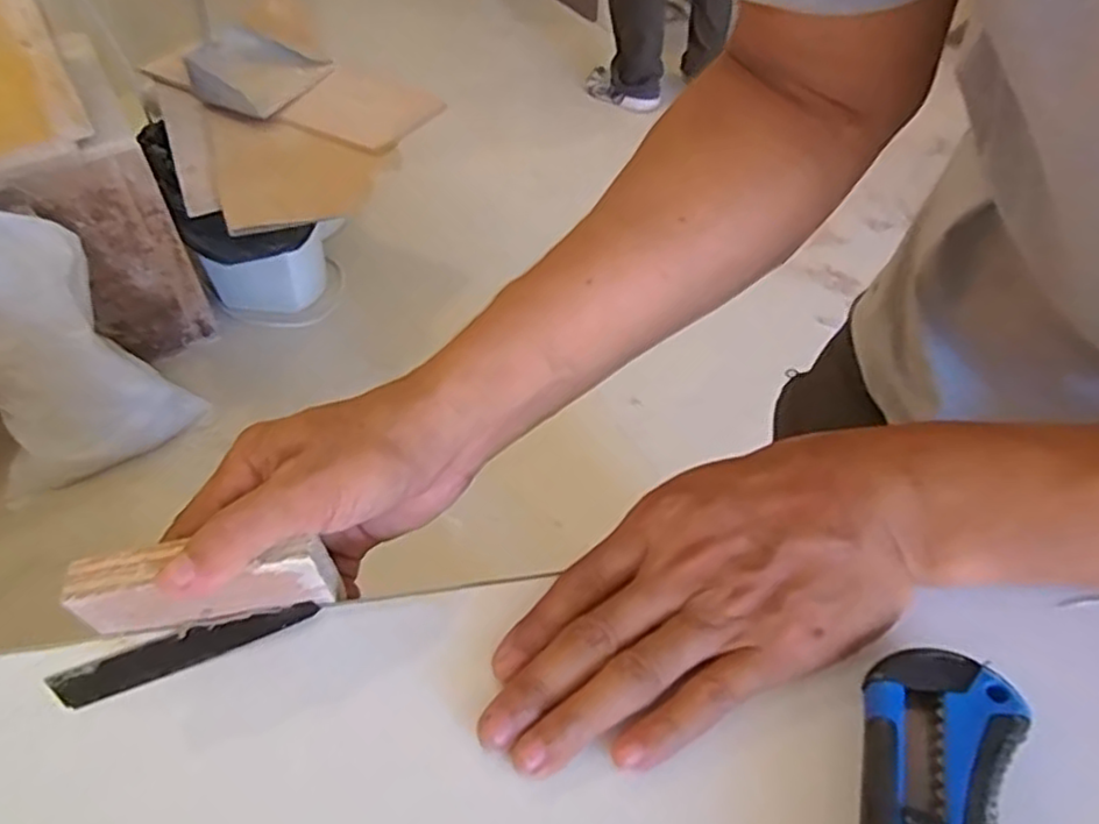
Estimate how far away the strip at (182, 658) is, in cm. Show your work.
Endpoints: (55, 695), (316, 605)
Physical size: about 10.5 cm
Size in the image = sqrt((316 - 55)^2 + (695 - 605)^2) = 276 px
Focal length: about 760 px
Distance from the camera = focal length * physical size / size in the image = 760 * 10.5 / 276 = 28.9 cm
